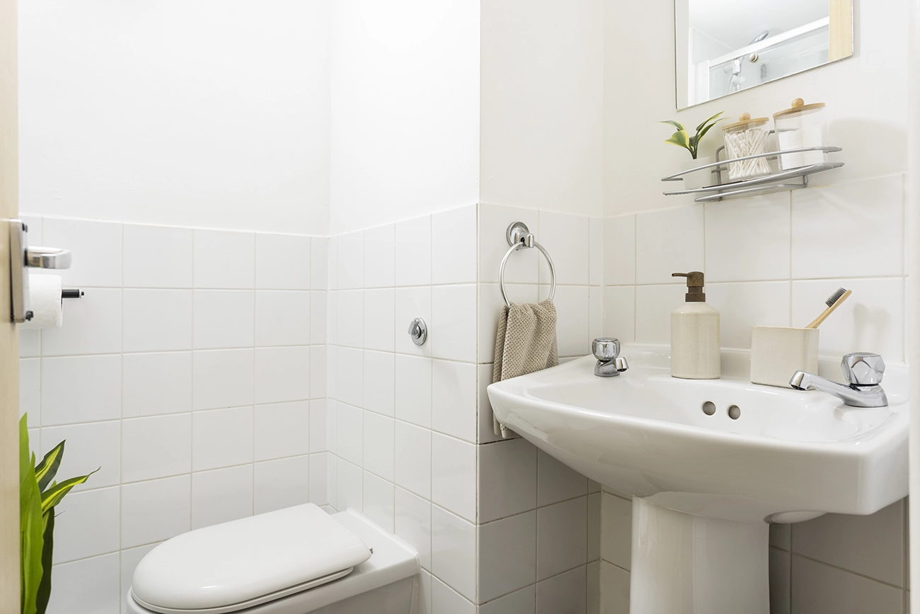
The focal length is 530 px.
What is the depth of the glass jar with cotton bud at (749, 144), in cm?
97.9
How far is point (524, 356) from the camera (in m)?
1.082
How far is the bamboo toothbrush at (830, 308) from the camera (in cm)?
87.9
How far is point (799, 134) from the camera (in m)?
0.913
